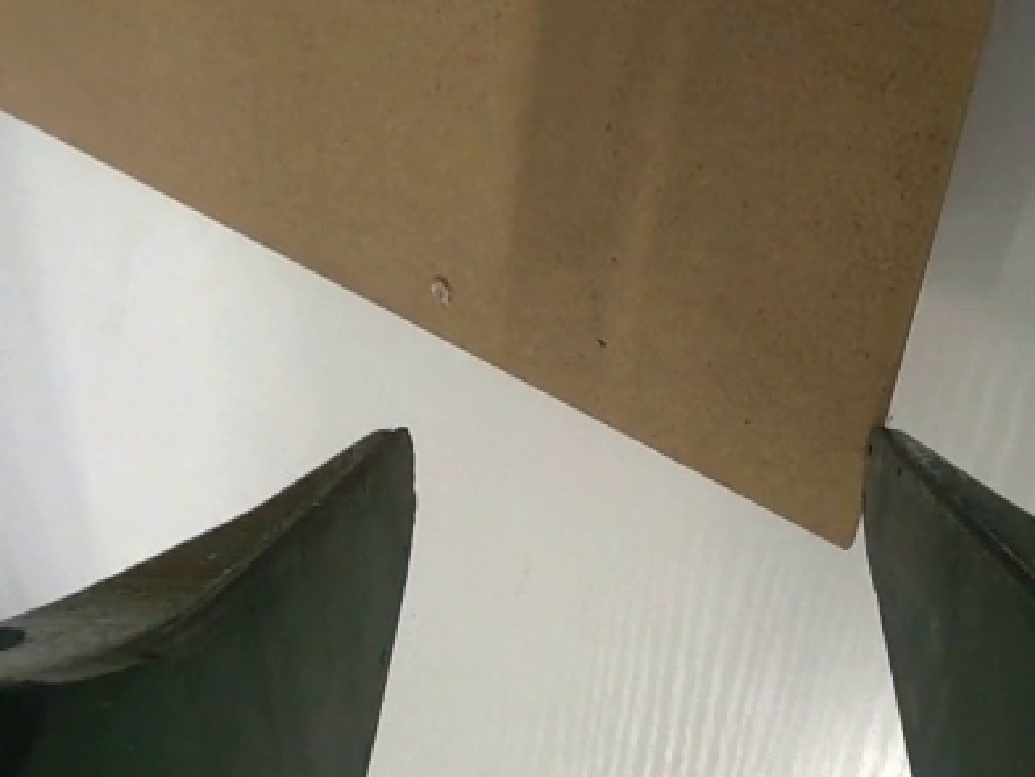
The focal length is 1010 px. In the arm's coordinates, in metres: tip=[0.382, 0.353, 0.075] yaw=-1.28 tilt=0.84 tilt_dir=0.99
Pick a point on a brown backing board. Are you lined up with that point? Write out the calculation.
Brown backing board: pixel (567, 11)
Where the gripper would land, going straight down: (734, 399)
Offset right in the image ≈ -0.031 m
Offset up in the image ≈ 0.063 m
Image right, in the arm's axes = (cos(yaw), sin(yaw)) = (cos(-1.28), sin(-1.28)) = (0.287, -0.958)
Image up, in the arm's axes = (-sin(yaw), cos(yaw)) = (0.958, 0.287)
Move = offset right × image right + offset up × image up = -0.031 × (0.287, -0.958) + 0.063 × (0.958, 0.287) = (0.051, 0.048) m
Goal = tip + move = (0.382, 0.353) + (0.051, 0.048) = (0.433, 0.401) m
Length of the move = √(0.051² + 0.048²) = 0.070 m
Lined up (within 0.02 m)? 0.070 ≥ 0.02, so no
